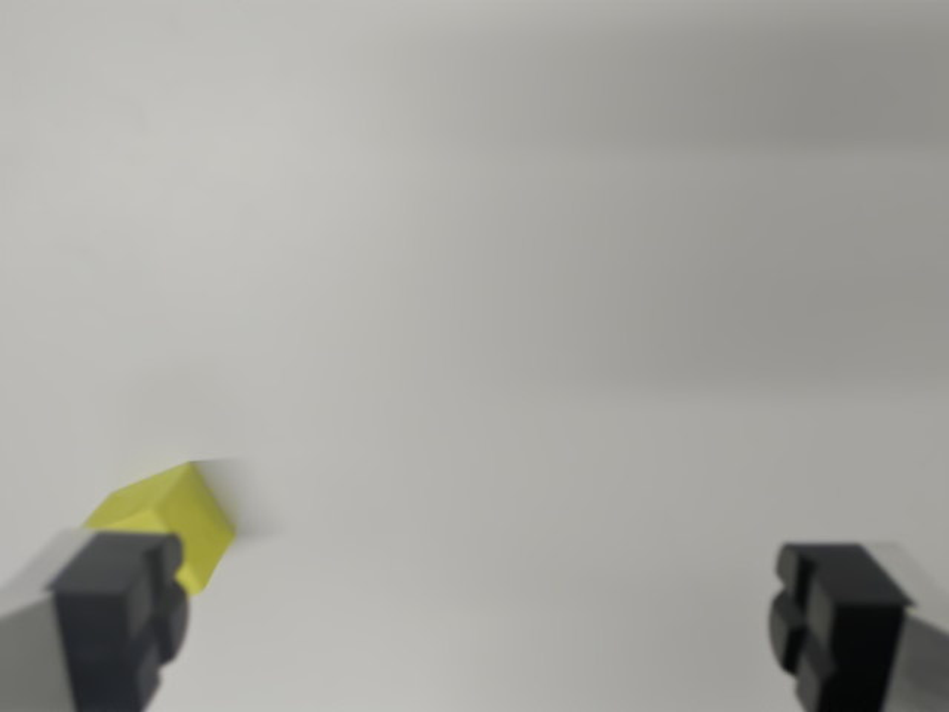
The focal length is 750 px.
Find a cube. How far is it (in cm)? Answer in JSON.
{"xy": [166, 519], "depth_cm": 39.5}
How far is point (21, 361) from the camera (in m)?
0.41
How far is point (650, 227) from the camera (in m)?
0.39
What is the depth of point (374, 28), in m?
0.36
